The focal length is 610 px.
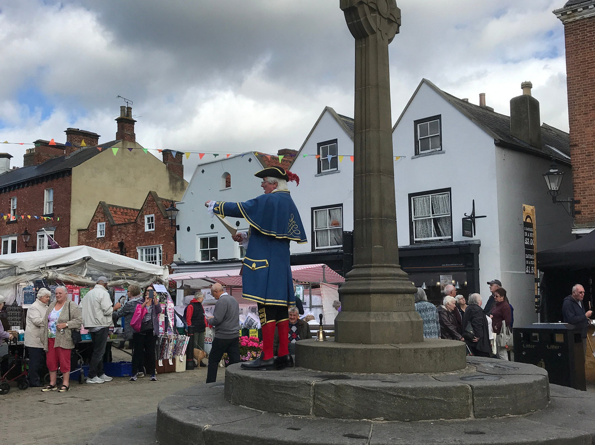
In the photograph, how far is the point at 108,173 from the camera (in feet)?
104

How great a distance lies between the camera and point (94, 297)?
11094mm

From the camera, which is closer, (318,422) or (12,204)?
(318,422)

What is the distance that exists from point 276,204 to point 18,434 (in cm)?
366

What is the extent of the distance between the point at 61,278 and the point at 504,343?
29.8 feet

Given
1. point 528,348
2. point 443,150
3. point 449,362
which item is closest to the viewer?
point 449,362

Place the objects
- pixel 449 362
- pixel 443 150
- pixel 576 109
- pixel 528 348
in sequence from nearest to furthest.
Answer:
pixel 449 362 < pixel 528 348 < pixel 576 109 < pixel 443 150

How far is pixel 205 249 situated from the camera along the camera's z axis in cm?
2611

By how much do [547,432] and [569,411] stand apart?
3.14ft

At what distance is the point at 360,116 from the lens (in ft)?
20.9

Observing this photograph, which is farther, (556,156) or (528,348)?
(556,156)

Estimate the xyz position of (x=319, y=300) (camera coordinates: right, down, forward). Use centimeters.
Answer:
(66, 235, 1838)

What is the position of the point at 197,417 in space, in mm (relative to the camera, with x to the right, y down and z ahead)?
(-789, 1537, 4816)

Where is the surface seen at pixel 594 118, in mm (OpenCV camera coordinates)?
(7707, -2707, 15828)

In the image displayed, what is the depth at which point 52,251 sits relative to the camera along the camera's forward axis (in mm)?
12695

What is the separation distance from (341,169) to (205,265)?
25.2 ft

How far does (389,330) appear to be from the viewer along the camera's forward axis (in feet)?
18.7

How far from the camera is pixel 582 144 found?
1608 cm

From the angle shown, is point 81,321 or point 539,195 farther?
point 539,195

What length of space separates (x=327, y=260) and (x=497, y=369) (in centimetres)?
1596

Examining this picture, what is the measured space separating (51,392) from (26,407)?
1.58m

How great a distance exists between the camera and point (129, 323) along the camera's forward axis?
11.6m

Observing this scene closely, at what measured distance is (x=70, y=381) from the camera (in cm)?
1121
